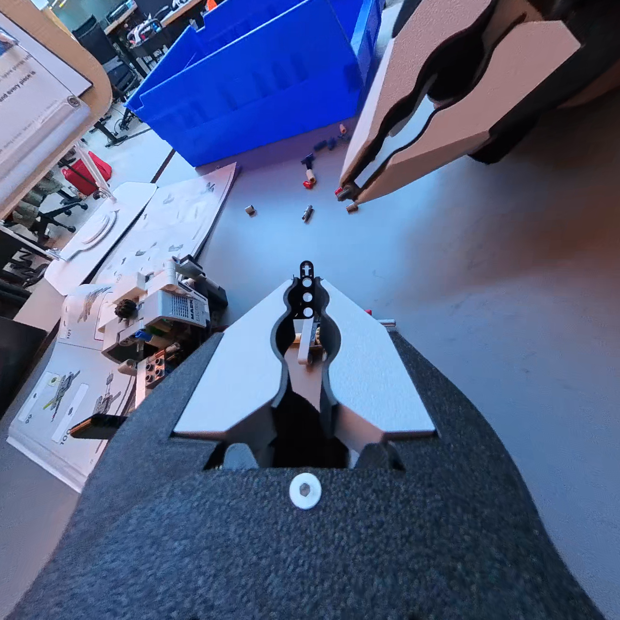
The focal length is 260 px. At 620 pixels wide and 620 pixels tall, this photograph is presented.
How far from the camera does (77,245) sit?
0.45 metres

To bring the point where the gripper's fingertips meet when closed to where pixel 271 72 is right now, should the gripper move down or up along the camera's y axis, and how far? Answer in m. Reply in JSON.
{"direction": "up", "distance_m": 0.228}

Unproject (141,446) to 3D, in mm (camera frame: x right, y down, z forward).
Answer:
(-39, 32, 60)

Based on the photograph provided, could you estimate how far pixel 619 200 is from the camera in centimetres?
14.8

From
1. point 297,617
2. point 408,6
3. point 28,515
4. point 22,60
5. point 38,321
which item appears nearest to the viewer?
point 297,617

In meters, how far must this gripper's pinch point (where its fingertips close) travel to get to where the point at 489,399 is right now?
0.11

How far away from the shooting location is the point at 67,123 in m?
0.31

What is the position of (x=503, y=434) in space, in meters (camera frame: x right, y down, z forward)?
(0.092, 0.059, 0.123)

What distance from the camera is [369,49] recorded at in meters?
0.28

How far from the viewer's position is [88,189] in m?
3.14

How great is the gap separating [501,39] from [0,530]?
48.2cm

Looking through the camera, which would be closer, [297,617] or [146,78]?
[297,617]

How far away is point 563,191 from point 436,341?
12.5 cm

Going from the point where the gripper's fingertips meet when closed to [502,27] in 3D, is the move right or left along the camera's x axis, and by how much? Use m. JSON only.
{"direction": "right", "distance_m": 0.091}

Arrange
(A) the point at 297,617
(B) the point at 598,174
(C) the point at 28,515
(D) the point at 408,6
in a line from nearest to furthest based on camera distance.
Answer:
(A) the point at 297,617, (D) the point at 408,6, (B) the point at 598,174, (C) the point at 28,515

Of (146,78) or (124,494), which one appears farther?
(146,78)

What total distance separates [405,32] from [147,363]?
0.23 metres

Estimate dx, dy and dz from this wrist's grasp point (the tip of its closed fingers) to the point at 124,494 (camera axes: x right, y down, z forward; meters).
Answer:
(-0.037, 0.052, -0.100)

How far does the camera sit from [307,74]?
0.26 m

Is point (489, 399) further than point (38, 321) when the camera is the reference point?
No

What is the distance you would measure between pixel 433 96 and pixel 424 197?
67mm

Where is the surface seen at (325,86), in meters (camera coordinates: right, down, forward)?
(0.016, -0.232, 0.270)

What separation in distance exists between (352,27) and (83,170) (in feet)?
13.05

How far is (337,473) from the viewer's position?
2.06 inches

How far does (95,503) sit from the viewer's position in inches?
2.01

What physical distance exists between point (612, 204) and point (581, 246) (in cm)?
3.3

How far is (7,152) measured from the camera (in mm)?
293
